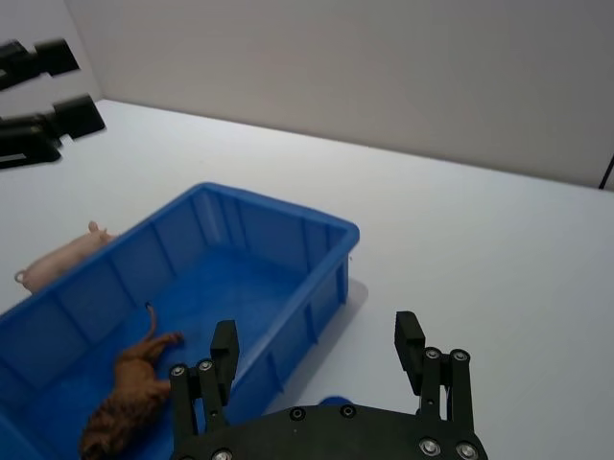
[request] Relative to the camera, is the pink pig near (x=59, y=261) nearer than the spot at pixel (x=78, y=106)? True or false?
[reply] False.
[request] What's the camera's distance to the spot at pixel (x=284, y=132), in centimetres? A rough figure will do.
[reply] 62 cm.
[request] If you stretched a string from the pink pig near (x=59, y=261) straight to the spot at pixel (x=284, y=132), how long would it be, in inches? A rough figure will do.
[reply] 15 in.
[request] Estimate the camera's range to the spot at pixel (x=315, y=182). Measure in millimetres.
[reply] 498 mm.
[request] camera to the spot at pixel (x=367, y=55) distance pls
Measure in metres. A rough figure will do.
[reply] 0.49 m.
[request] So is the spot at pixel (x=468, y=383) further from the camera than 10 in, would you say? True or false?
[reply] False.
